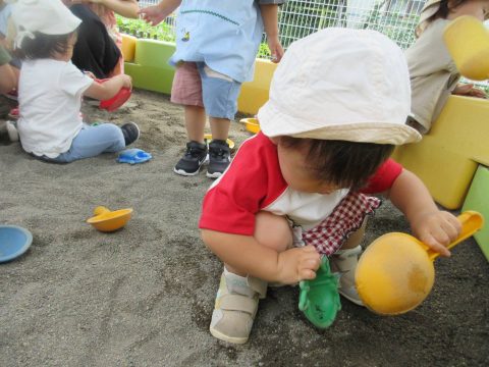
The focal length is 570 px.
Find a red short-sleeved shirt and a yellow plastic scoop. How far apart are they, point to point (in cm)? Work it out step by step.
Red short-sleeved shirt: at (272, 192), depth ~ 80.8 cm
Yellow plastic scoop: at (402, 269), depth ~ 74.2 cm
Offset in the image plane ~ 19.3 cm
Depth offset = 80.8 - 74.2 = 6.6 cm
Total distance = sqrt(offset in the image plane**2 + depth offset**2) = sqrt(19.3**2 + 6.6**2) = 20.4 cm
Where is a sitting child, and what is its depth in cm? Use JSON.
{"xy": [315, 174], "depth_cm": 73.5}
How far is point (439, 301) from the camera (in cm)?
94.9
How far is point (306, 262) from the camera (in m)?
0.787
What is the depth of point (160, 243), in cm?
104.2
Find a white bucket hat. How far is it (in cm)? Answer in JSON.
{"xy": [341, 89], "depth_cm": 66.9}
